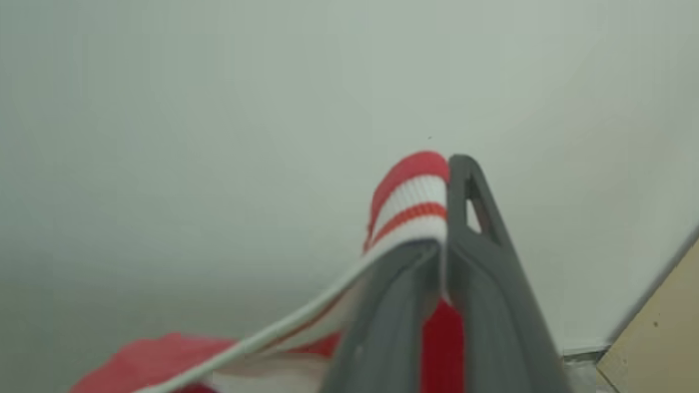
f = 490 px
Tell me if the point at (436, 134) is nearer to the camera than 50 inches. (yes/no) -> yes
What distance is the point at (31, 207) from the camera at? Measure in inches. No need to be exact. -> 19 inches
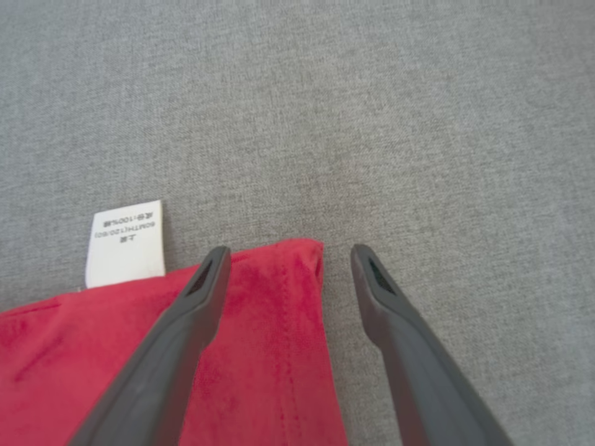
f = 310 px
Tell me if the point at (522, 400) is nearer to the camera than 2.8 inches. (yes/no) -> no
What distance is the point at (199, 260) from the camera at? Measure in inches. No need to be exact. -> 5 inches
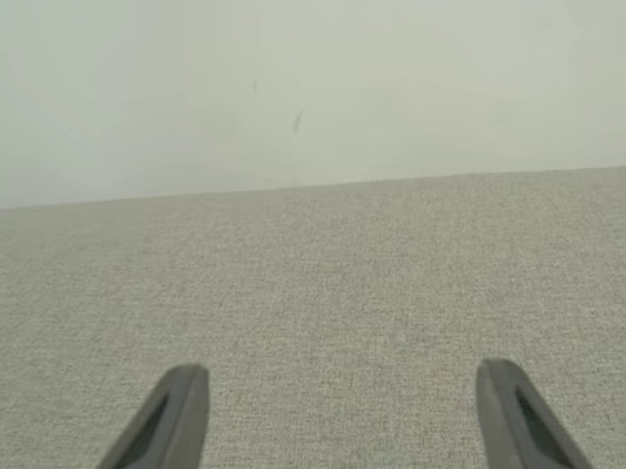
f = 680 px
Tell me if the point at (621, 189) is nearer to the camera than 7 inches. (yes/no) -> no
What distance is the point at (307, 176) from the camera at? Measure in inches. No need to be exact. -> 26 inches
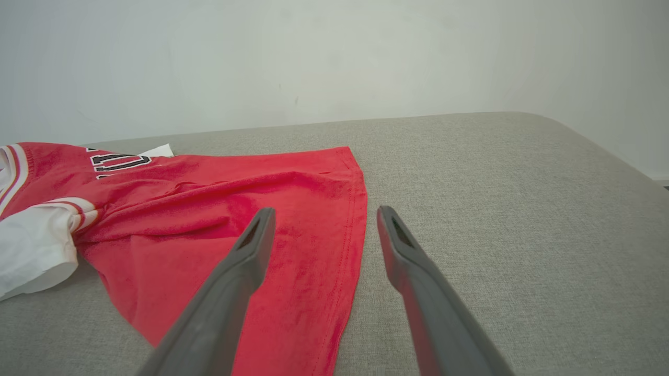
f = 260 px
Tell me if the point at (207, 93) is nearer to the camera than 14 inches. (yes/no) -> no
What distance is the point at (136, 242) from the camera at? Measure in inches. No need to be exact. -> 8 inches
